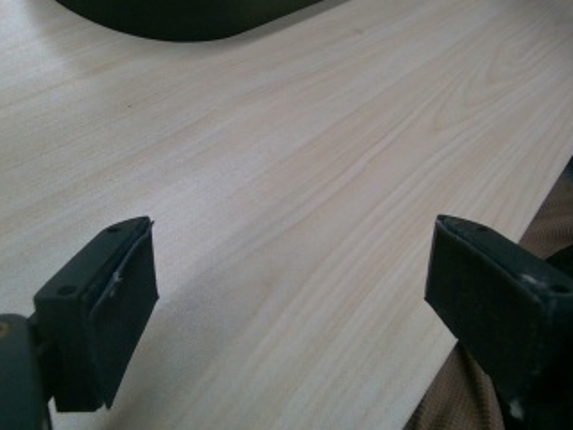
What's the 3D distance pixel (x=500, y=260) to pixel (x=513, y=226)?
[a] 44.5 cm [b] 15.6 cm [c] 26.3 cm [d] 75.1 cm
[b]
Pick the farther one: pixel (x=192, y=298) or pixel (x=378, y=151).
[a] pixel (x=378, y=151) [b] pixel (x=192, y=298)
[a]
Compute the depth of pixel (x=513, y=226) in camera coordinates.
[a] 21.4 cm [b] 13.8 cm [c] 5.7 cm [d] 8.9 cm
[a]
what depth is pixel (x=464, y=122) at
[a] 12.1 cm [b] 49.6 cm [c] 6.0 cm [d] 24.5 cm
[d]
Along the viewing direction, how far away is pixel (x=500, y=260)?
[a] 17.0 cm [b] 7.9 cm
[b]
